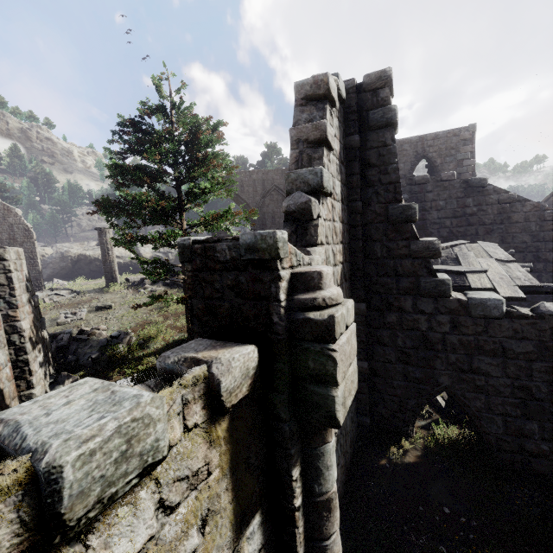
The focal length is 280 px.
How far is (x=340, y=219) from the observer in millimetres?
6457

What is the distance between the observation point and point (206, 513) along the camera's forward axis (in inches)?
89.9

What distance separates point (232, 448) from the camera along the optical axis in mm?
2596

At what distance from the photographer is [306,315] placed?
2.90 metres

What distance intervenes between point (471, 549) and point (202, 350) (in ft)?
22.4

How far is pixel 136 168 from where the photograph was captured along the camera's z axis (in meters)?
10.8

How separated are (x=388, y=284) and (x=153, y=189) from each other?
9.28 meters

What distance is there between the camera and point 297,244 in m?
4.92

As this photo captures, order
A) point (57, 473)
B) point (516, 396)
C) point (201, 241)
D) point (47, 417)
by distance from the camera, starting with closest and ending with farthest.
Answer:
point (57, 473), point (47, 417), point (201, 241), point (516, 396)

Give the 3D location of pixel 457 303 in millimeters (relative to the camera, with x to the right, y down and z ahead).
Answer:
(4365, 656, 6668)

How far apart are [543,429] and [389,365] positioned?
3.41 meters

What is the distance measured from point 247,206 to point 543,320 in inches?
847

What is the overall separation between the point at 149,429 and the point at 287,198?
13.7 feet

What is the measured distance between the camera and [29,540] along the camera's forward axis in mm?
1259

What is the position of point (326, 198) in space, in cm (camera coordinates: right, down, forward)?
(97, -152, 539)

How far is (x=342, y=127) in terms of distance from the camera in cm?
680

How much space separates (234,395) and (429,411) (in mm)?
8565

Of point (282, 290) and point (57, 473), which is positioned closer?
point (57, 473)

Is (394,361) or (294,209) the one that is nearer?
(294,209)

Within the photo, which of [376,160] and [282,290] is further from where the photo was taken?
[376,160]

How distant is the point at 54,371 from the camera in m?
11.2

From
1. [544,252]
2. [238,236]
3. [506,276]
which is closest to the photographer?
[238,236]

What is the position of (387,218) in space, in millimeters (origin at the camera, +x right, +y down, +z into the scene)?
(2866, -1505, 7137)
